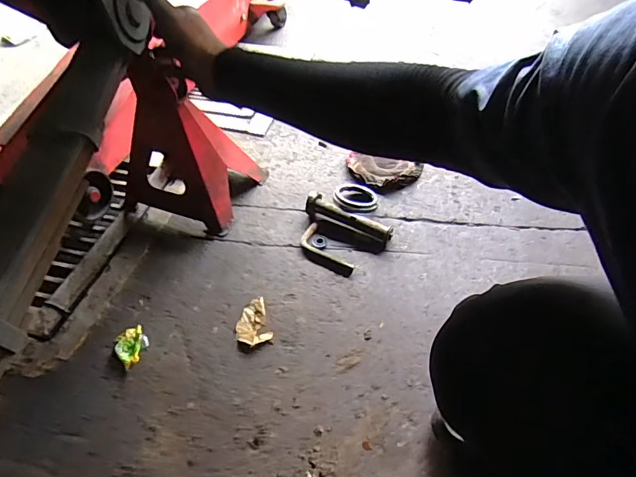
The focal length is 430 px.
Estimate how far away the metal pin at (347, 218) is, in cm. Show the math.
Endpoints: (306, 201), (389, 241)
Actual span ≈ 19.8 cm
Span in the image = √((389 - 306)² + (241 - 201)²) = 92 px
Distance = focal length · actual span / span in the image = 430 · 19.8 / 92 = 92.5 cm
